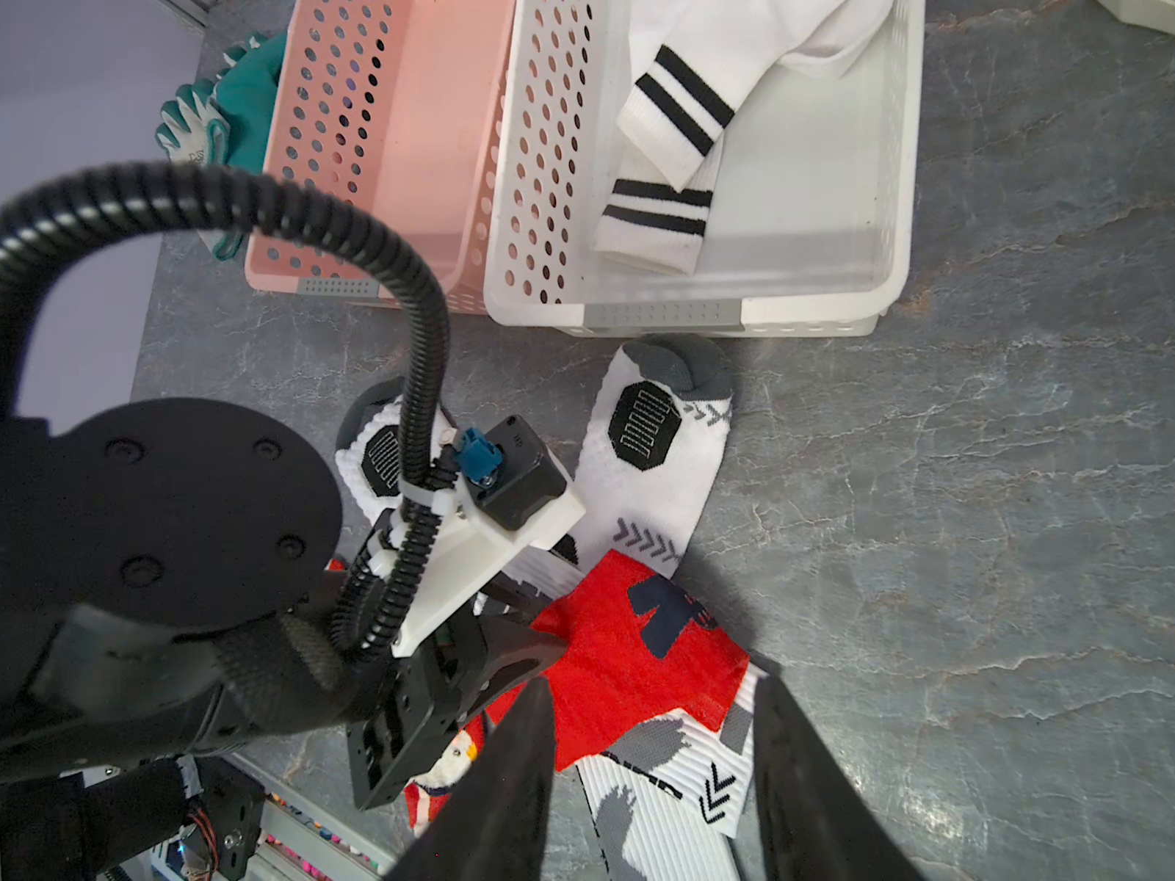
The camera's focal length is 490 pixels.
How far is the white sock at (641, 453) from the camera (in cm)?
32.4
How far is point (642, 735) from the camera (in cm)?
29.4
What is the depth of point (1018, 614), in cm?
23.6
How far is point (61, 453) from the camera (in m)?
0.102
